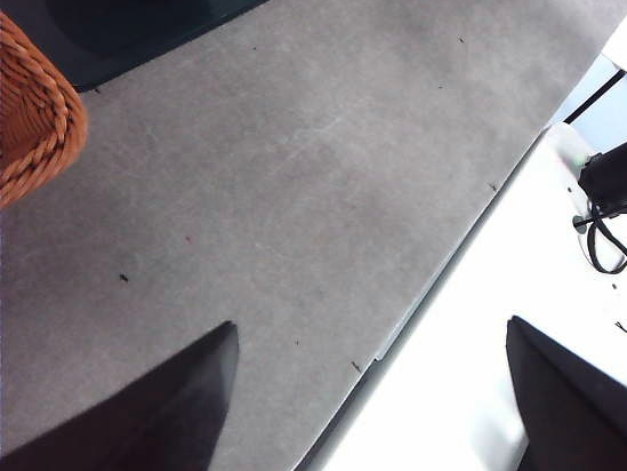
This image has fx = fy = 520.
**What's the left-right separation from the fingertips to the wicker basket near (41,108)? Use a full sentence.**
The lateral offset of the wicker basket from the gripper fingertips is 0.17 m left.

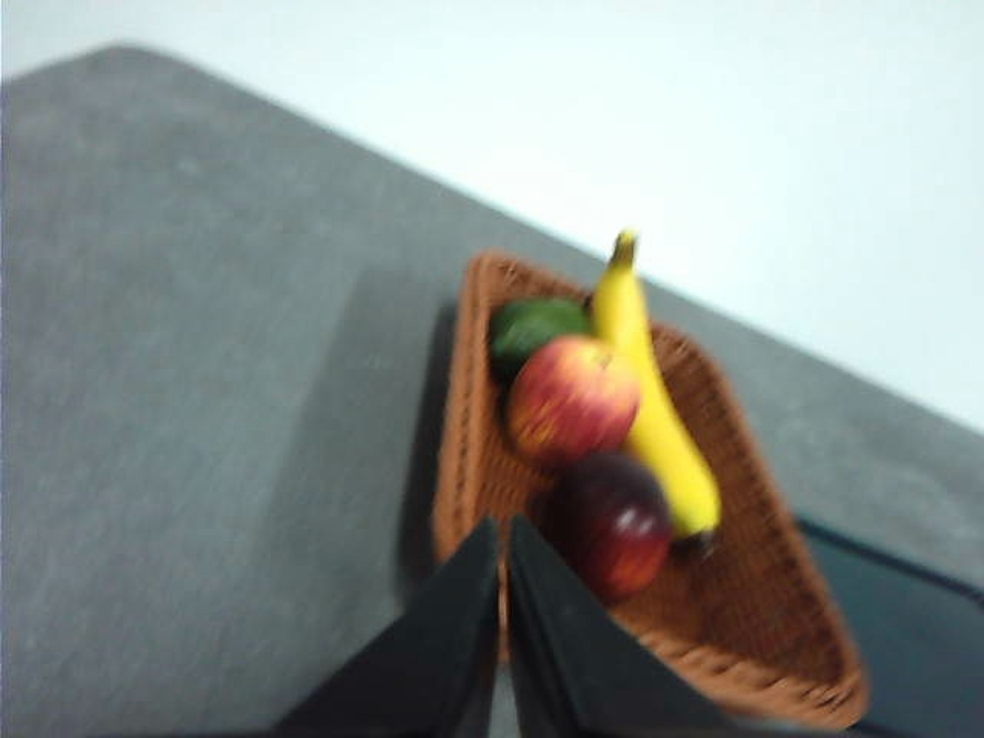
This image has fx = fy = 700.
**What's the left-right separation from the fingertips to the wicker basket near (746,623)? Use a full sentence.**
The lateral offset of the wicker basket from the gripper fingertips is 0.12 m right.

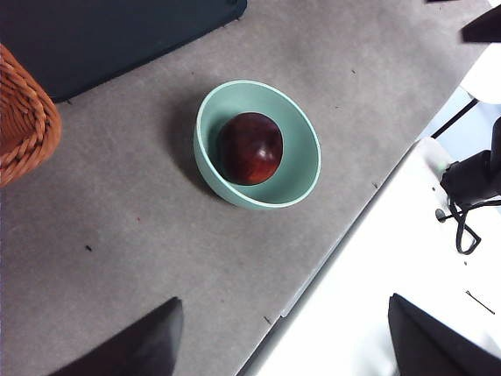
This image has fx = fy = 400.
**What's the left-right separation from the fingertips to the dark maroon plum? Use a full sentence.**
The lateral offset of the dark maroon plum from the gripper fingertips is 0.03 m left.

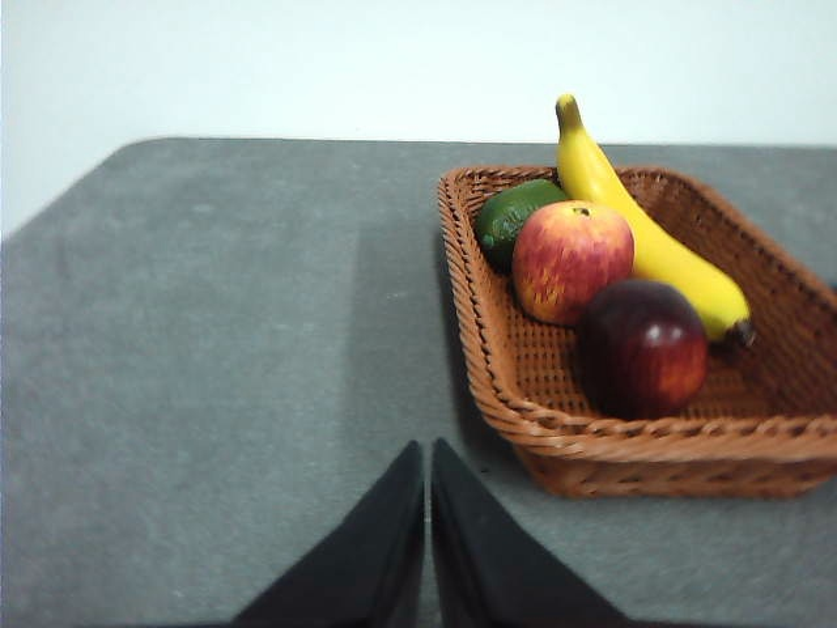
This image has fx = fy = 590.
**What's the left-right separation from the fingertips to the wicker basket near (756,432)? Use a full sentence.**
The lateral offset of the wicker basket from the gripper fingertips is 0.12 m right.

